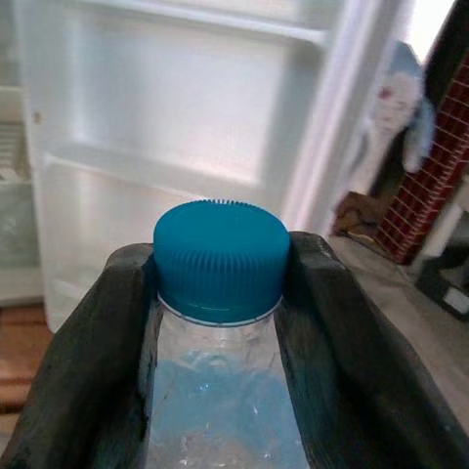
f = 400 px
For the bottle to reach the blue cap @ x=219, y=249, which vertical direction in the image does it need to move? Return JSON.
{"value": "up"}

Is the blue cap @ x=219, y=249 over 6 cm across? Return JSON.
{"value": false}

